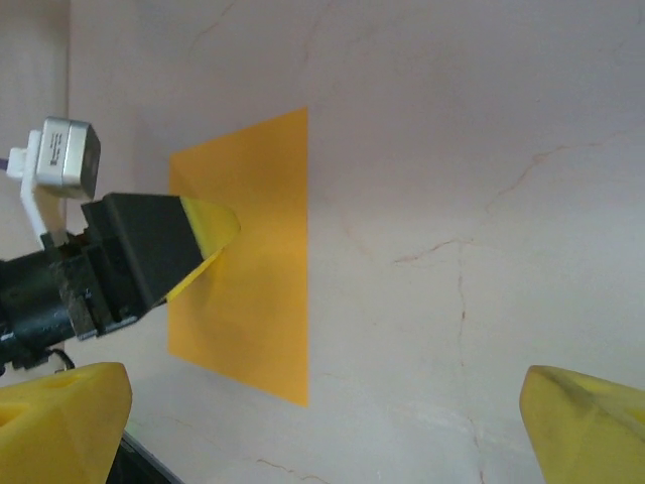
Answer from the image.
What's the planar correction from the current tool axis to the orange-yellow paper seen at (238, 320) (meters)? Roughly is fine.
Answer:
left 0.07 metres; down 0.12 metres
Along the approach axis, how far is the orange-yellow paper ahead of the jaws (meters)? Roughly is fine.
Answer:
0.18 metres
